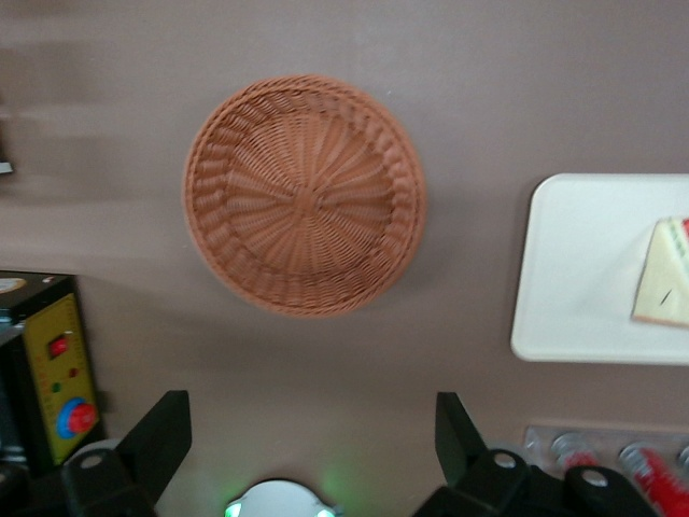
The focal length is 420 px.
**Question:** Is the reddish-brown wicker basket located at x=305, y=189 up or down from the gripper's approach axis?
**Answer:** Up

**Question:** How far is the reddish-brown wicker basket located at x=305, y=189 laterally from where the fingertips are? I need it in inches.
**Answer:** Left by 1.6 in

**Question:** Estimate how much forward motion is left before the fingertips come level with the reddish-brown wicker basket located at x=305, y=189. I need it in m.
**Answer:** 0.392 m

